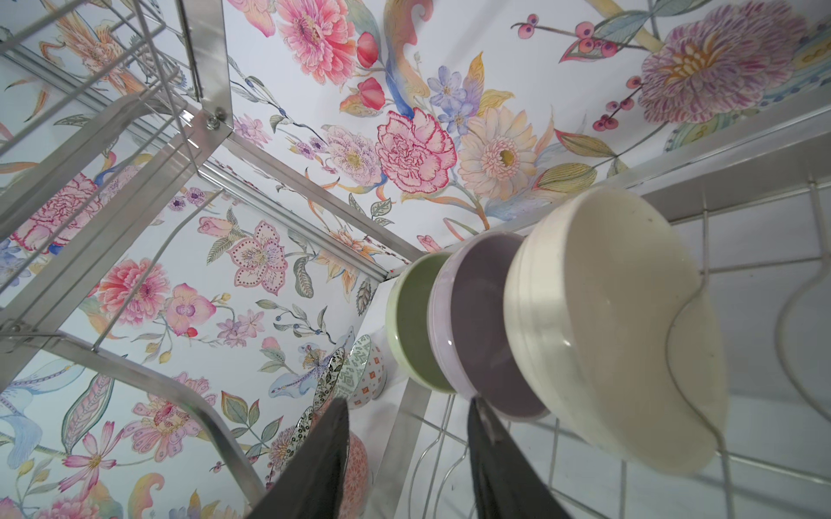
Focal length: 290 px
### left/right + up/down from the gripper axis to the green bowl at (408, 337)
5 millimetres to the right and 80 millimetres down.

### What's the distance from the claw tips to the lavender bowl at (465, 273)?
105 millimetres.

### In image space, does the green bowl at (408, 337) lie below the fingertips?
No.

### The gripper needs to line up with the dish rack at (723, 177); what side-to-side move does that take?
176 millimetres to the right.

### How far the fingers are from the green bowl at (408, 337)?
141 millimetres.

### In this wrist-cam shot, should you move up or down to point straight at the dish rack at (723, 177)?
Up.

